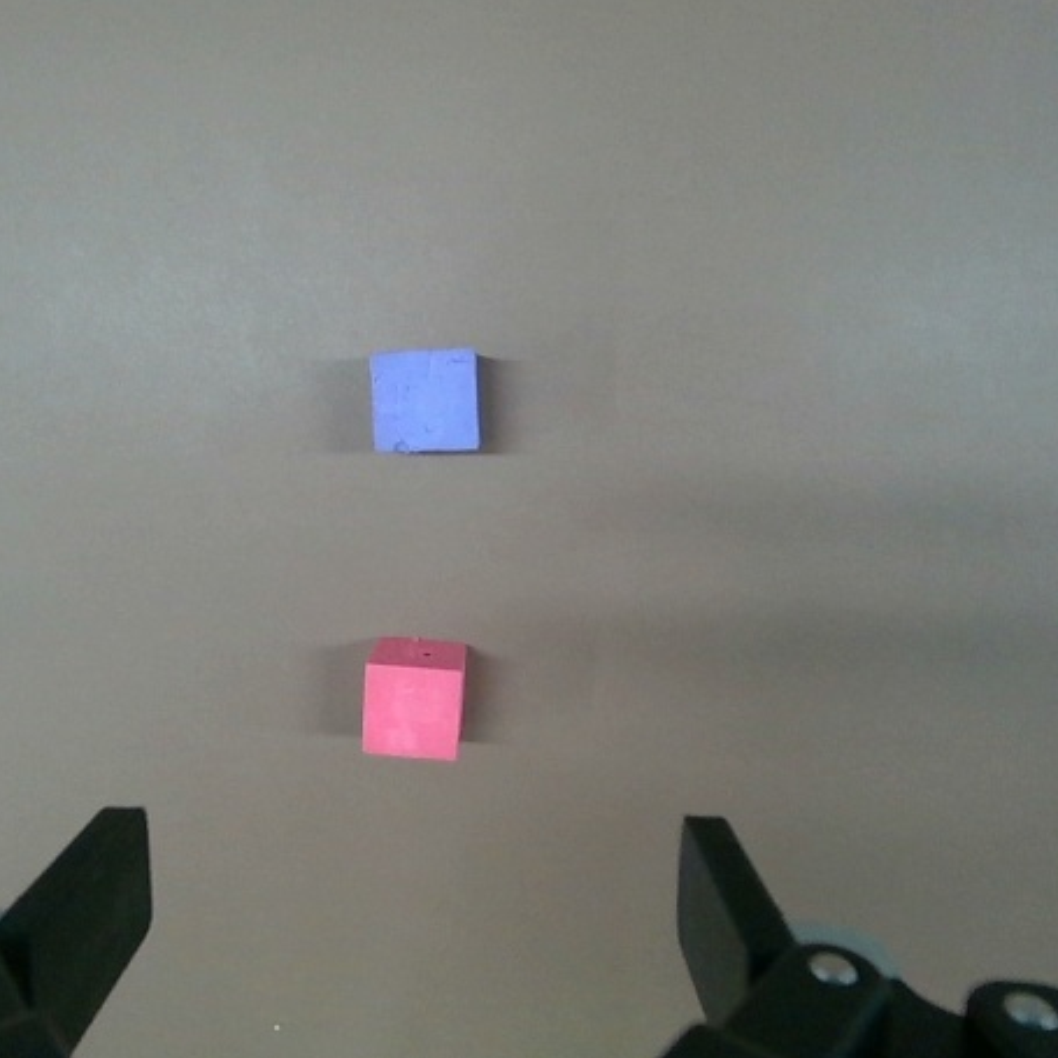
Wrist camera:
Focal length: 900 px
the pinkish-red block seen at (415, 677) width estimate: 5.9 cm
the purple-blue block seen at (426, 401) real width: 6.1 cm
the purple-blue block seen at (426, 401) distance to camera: 52.9 cm
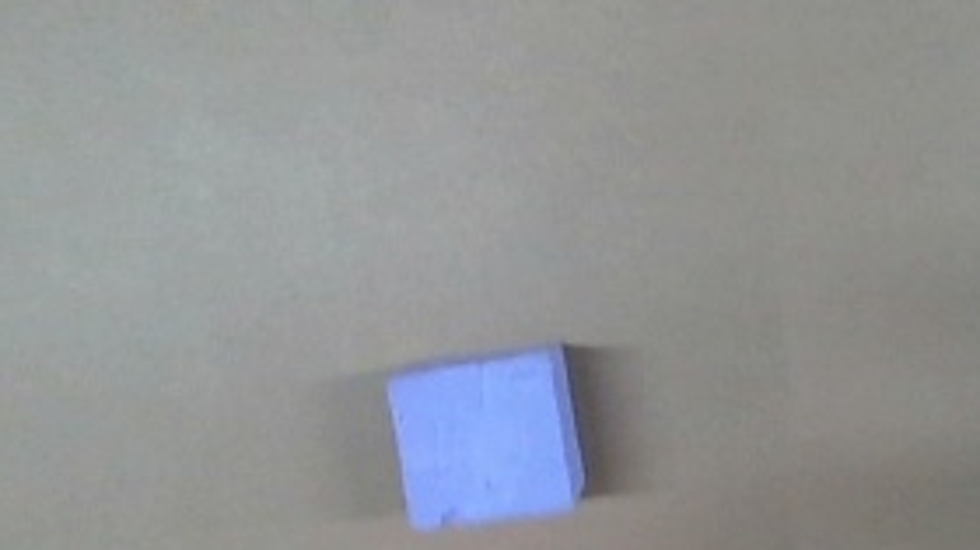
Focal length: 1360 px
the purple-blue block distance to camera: 50.0 cm
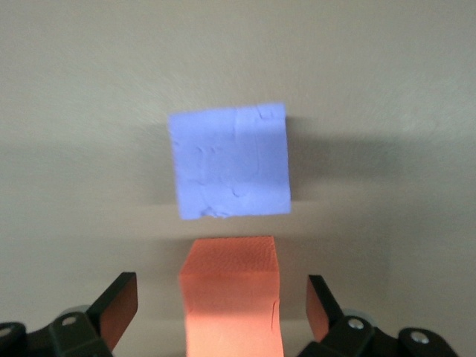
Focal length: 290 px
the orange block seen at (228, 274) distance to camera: 16.6 cm
